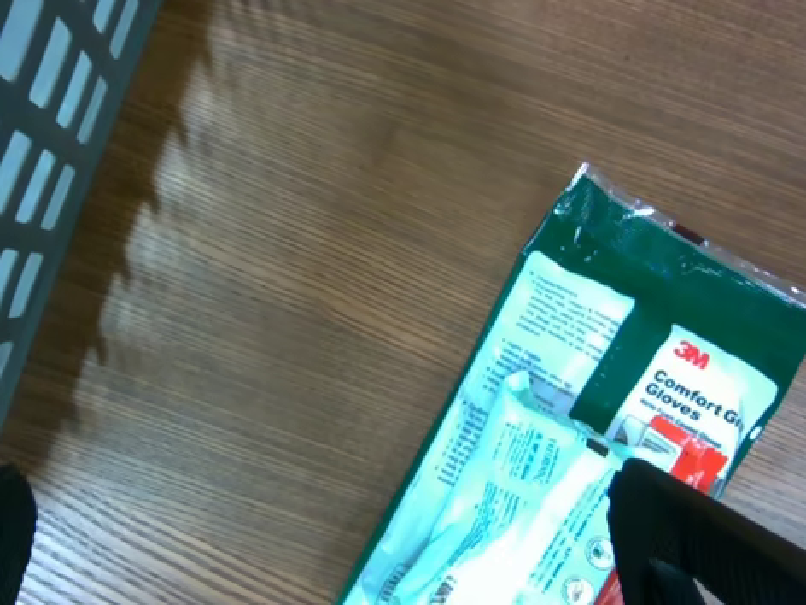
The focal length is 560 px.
**How much more forward travel do the fingers need to be level with the packet at x=656, y=334? No need to be exact. Don't use digits.**
Fifteen centimetres

**The packet at x=656, y=334 left of the gripper?**
No

